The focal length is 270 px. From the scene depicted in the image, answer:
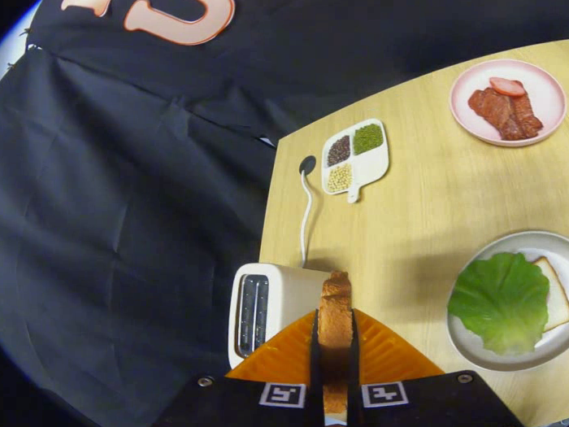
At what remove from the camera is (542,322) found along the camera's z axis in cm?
16.7

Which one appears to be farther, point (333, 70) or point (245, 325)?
point (333, 70)

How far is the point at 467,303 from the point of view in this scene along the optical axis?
0.818 feet

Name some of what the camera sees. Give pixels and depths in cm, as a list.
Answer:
- worktop (442,211): 34.7 cm
- toaster (271,305): 32.4 cm
- bread slice (335,309): 12.1 cm

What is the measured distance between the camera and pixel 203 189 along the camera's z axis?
995 mm

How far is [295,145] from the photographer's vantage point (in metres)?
0.736

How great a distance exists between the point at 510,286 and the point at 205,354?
0.948 metres

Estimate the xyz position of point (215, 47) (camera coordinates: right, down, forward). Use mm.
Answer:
(-222, -518, 591)

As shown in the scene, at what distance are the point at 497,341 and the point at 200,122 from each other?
1.056 metres

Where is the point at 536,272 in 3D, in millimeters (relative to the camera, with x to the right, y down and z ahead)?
(283, 84, 196)

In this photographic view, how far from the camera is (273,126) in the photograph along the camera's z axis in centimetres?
100.1

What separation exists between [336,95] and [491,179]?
0.608 meters

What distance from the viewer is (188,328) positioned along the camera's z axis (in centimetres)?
81.6

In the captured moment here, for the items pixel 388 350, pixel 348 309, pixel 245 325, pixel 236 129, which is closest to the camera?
pixel 388 350

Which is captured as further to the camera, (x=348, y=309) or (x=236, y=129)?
(x=236, y=129)

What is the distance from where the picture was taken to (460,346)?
0.238 meters

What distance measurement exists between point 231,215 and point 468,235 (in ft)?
2.913

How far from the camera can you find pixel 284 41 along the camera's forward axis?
53.9cm
